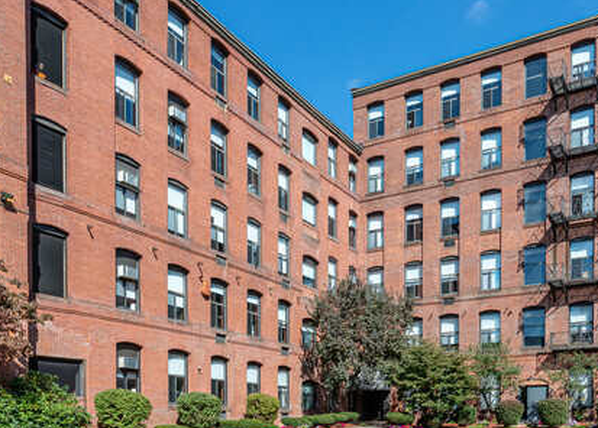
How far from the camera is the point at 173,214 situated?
26798 mm

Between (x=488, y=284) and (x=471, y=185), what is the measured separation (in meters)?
6.17

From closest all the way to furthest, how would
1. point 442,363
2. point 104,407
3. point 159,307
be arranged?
point 104,407 → point 159,307 → point 442,363

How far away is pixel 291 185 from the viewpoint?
35.5 meters

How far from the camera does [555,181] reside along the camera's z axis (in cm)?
3520

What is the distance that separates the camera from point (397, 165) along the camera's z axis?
41.6 metres

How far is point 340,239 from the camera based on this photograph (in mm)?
40226

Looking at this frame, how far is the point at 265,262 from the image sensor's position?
1276 inches

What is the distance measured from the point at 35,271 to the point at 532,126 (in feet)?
93.4

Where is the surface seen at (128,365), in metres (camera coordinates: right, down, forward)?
(-6.18, 5.51, 23.23)

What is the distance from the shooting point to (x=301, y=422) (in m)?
28.6

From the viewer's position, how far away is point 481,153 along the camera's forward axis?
38219 mm

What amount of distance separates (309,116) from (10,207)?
848 inches

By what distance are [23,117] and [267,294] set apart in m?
15.2

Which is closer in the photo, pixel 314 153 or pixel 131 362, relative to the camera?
pixel 131 362

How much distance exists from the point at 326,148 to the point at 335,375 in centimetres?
1430

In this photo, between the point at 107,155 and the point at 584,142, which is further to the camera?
the point at 584,142

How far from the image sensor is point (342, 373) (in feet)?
107

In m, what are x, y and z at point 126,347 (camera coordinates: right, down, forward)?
(-6.25, 4.90, 23.31)

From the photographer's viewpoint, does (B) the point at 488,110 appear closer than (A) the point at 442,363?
No

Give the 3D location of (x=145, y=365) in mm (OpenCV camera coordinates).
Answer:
(-5698, 5661, 23796)

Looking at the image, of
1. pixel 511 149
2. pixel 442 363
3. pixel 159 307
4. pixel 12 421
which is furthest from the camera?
pixel 511 149

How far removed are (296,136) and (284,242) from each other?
6.39 m
